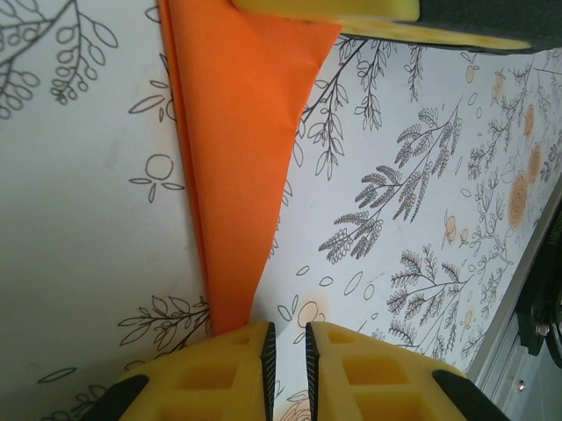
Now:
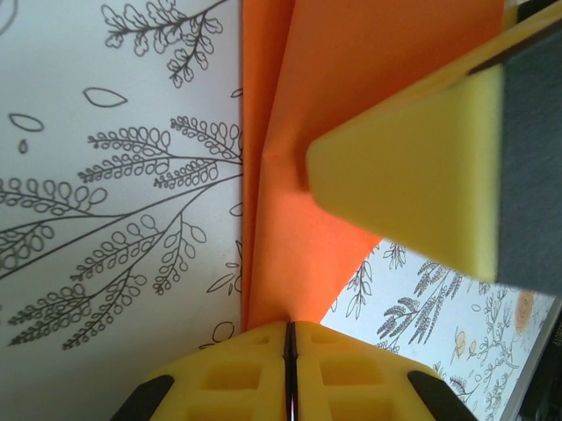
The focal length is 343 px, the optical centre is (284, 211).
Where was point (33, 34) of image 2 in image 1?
out of view
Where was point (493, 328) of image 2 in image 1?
[485, 218]
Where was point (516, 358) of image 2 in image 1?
[511, 253]
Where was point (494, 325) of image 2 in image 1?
[487, 216]
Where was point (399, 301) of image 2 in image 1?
[378, 168]
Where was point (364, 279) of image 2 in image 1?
[334, 135]
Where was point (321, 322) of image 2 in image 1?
[286, 176]
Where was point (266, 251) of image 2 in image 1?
[199, 66]
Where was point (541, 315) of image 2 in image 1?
[535, 213]
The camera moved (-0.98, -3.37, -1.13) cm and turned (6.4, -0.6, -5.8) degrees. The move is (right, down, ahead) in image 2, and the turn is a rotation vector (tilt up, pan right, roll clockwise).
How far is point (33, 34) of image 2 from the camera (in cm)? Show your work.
Same point in image 1: out of view, so can't triangulate
Depth ≈ 5.5 cm
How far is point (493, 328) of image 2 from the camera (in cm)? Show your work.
Same point in image 1: (485, 218)
Lens distortion: small
Corrected for the turn = (485, 218) rotated by (-6.4, 0.6, 5.8) degrees = (489, 278)
Parallax in y = 278 - 328 = -50 px
Pixels from centre = 278 - 211 = 67 px
Depth = (focal length * move down - pixels from centre * move ahead) / parallax = (343 * (-3.37) - 67 * (-1.13)) / (-50) = (-1155.91 - (-75.71)) / (-50) = -1080.2 / (-50) = 21.6 cm
